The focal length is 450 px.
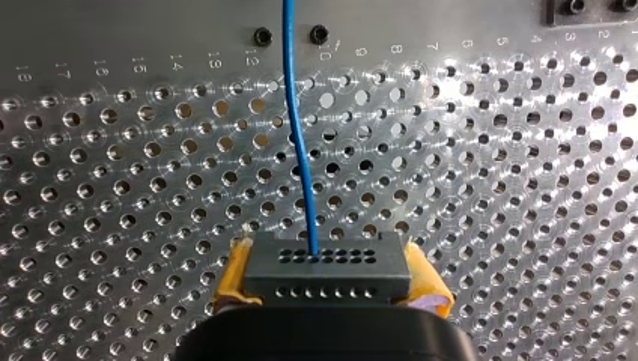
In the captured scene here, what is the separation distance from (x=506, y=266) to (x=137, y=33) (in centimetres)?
25.6

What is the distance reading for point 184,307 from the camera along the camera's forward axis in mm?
281

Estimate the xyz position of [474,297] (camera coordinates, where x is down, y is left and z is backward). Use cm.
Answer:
(6.7, -10.0, -29.4)

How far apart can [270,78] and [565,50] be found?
0.17 m

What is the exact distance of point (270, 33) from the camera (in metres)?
0.24

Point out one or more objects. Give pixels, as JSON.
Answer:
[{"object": "connector", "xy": [327, 263]}]

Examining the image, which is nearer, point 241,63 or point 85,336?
point 241,63

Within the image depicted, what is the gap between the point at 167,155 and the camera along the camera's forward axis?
25.6cm

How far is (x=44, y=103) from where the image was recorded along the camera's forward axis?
0.24 m

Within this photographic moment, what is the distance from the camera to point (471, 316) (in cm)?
29.6

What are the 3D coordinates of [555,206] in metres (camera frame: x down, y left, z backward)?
(0.008, -0.146, -0.282)

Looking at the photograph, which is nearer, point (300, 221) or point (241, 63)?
point (241, 63)

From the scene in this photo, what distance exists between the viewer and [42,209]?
257mm

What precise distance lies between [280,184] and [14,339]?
0.19m

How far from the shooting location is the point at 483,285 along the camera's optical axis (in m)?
0.29

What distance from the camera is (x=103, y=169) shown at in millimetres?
257

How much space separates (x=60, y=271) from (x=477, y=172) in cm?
25.3
